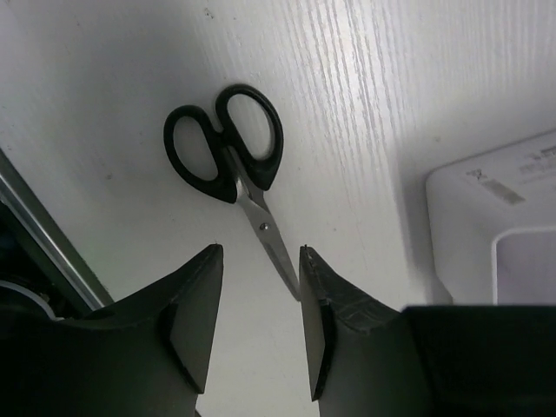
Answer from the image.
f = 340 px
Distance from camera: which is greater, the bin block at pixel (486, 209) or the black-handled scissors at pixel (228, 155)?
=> black-handled scissors
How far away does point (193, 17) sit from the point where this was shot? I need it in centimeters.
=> 16.3
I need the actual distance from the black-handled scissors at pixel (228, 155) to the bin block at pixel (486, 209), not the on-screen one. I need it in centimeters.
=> 13.3
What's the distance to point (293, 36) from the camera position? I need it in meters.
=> 0.169
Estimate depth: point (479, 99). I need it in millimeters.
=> 191
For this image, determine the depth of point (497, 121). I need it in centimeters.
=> 19.8
